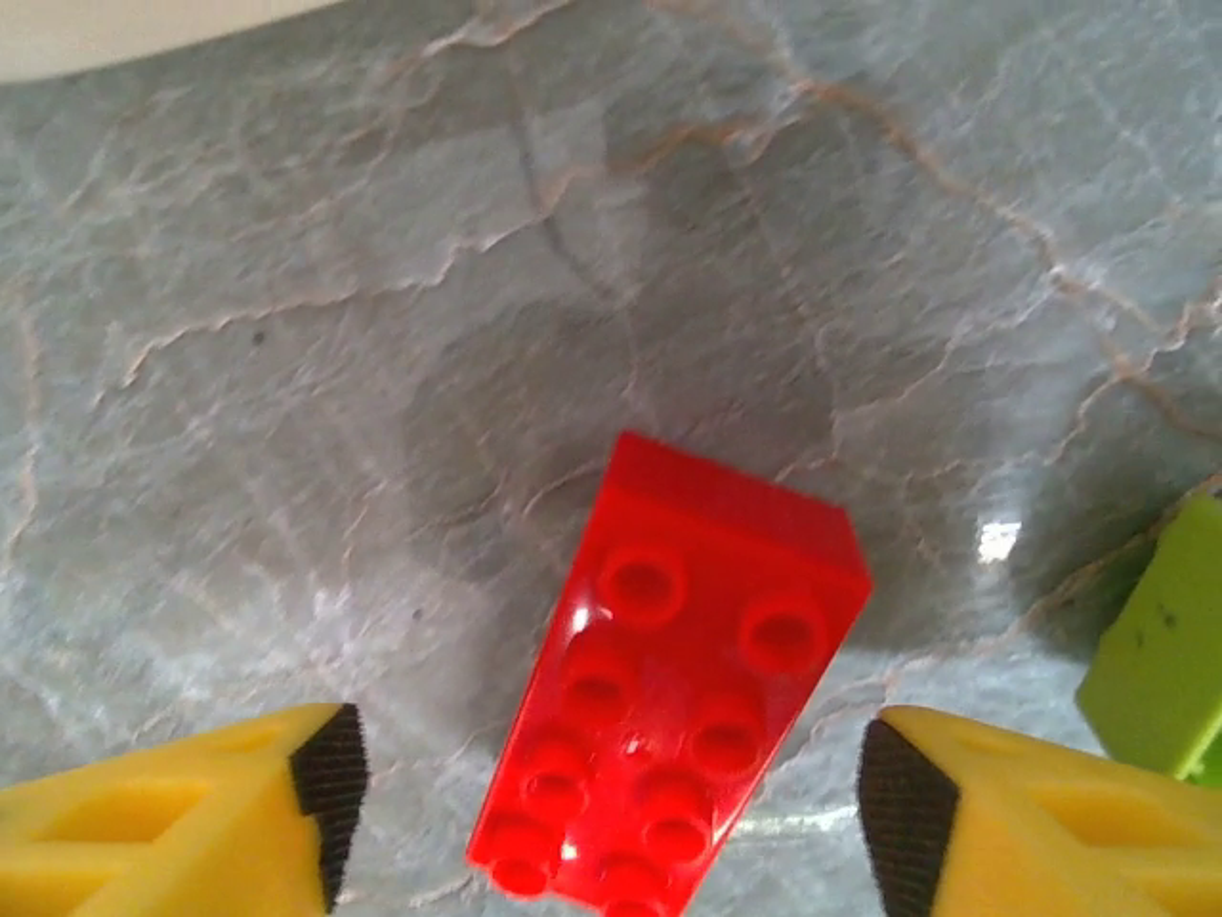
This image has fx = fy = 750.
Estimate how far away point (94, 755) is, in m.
0.137
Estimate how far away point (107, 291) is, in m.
0.100
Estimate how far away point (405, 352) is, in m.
0.098
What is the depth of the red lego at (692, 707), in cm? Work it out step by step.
True size ≈ 3.0 cm
Edge pixels: (540, 651), (780, 740)
Size in the image = √((780 − 540)² + (740 − 651)²) = 256 px
Depth = focal length × true size ÷ size in the image = 750 × 3.0 ÷ 256 = 8.8 cm
